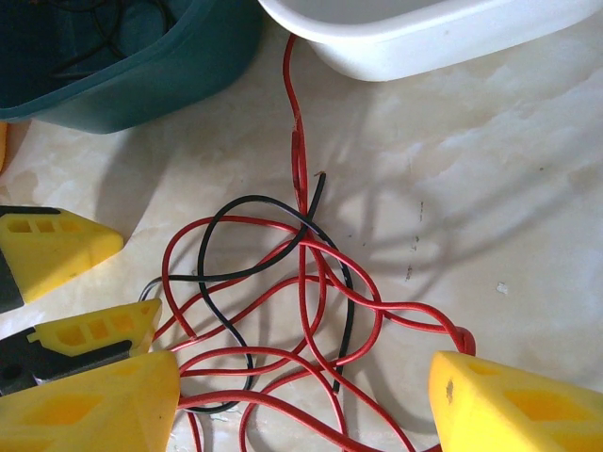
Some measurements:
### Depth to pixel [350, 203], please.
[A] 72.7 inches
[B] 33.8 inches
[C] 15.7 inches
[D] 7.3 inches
D

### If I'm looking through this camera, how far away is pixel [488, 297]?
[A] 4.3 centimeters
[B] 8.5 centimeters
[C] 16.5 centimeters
C

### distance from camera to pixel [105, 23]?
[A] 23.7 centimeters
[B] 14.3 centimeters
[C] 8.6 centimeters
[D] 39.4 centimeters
A

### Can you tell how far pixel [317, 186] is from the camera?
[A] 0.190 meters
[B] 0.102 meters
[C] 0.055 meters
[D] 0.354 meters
A

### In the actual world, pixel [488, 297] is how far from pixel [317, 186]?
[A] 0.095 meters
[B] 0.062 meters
A

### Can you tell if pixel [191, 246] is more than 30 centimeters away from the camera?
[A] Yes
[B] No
B

